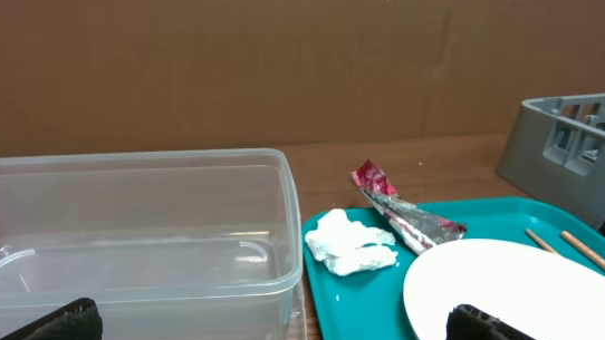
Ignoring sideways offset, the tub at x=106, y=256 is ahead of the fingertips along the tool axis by 0.231m.
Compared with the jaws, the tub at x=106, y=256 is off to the left.
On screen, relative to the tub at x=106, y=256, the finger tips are lower.
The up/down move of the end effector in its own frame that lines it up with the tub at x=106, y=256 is 0.152m down.
